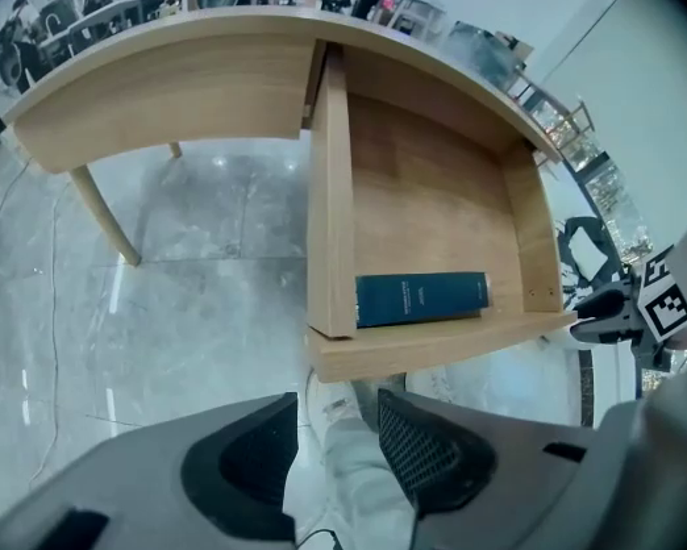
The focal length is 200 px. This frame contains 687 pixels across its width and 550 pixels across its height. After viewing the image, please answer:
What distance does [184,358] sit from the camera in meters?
0.332

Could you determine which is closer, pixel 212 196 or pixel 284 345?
pixel 284 345

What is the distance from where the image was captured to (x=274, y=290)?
44.9 cm

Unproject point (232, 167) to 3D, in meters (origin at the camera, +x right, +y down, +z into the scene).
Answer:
(-0.346, -0.349, 0.550)

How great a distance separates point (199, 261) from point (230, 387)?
0.306 m

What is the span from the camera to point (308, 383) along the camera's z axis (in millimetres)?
374

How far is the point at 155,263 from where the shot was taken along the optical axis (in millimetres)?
385

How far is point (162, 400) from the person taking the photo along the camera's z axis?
281 millimetres

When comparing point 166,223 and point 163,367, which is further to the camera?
point 166,223

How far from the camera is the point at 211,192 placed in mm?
500

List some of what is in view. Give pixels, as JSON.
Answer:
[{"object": "drawer", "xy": [432, 346]}]

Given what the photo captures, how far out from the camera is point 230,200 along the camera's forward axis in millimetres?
507

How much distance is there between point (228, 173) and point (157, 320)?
1.537 feet

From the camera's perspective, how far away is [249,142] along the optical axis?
0.609m

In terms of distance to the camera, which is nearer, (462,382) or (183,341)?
(183,341)

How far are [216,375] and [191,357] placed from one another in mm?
69

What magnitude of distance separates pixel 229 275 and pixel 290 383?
0.285m

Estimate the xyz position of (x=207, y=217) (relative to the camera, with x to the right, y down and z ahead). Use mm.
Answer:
(-363, -162, 469)
